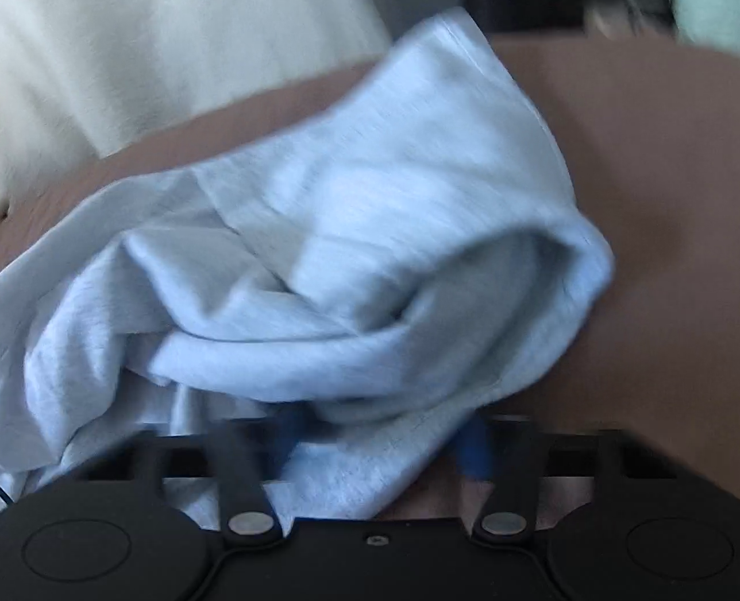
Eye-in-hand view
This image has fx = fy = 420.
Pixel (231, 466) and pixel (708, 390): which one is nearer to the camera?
pixel (231, 466)
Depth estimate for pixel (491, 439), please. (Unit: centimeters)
9.4 cm
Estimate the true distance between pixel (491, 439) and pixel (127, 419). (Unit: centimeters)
14.1 cm
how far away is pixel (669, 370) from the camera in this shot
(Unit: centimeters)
13.0 cm
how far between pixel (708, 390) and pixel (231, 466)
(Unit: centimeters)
15.8 cm
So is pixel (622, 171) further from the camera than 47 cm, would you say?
no
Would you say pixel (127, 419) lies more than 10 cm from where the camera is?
yes
